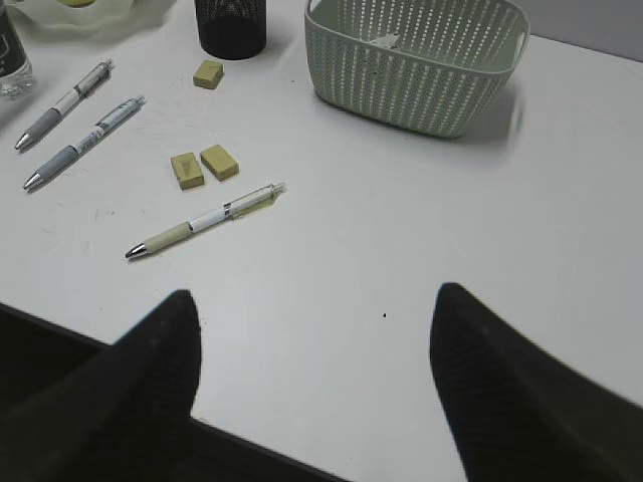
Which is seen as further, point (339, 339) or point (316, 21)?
point (316, 21)

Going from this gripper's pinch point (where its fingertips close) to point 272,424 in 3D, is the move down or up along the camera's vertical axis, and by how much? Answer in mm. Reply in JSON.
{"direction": "down", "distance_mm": 107}

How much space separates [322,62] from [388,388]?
309 millimetres

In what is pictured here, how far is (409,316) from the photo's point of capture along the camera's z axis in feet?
1.24

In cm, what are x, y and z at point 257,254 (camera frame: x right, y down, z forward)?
(-5.4, 2.7, 40.4)

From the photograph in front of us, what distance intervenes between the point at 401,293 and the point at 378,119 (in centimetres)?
20.4

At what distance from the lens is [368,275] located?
399 millimetres

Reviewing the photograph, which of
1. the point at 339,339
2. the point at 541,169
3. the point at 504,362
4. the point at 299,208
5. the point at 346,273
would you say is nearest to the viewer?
the point at 504,362

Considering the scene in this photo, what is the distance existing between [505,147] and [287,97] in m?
0.23

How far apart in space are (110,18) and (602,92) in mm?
581

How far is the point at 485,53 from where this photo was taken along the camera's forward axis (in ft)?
1.81

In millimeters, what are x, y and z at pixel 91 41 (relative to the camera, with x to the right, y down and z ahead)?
(-262, -204, 563)

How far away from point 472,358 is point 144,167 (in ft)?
1.36

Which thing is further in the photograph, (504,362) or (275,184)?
(275,184)

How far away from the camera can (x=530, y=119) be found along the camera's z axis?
0.54 metres

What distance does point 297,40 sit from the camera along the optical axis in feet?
1.97

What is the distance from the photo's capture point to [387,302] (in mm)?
385

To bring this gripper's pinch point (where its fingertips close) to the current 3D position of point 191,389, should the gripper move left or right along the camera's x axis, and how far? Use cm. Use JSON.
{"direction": "left", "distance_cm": 2.9}

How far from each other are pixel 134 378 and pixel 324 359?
0.929ft

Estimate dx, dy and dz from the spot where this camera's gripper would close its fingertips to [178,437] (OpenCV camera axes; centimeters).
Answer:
(-2.9, 2.0, -1.6)

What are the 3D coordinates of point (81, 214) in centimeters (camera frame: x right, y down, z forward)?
(-20.2, -0.7, 41.6)

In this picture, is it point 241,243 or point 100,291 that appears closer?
point 100,291

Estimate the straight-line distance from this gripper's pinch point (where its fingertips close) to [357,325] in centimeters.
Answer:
25.7

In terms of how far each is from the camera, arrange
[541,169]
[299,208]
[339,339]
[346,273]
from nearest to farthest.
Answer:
[339,339], [346,273], [299,208], [541,169]

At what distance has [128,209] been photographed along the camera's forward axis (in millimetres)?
423

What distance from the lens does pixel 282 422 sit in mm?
325

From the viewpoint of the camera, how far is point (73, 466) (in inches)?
2.36
